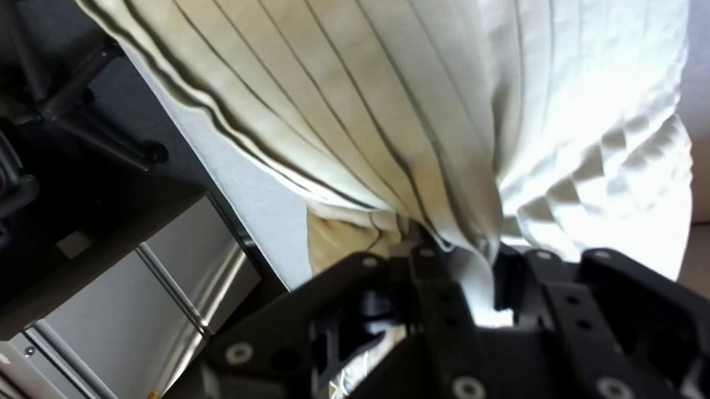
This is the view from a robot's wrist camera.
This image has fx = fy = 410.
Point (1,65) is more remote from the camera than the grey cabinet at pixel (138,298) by twenty-four centimetres.
